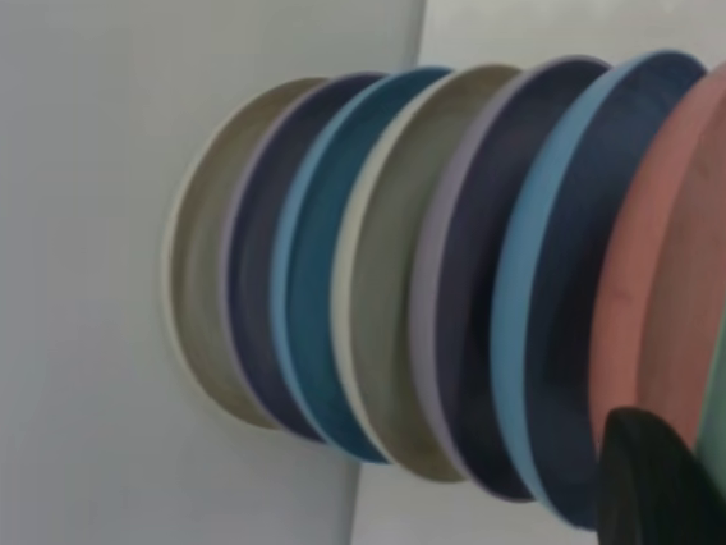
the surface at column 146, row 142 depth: 366 mm
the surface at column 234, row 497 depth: 435 mm
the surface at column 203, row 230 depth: 371 mm
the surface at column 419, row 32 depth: 520 mm
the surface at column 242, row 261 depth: 339 mm
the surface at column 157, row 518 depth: 395 mm
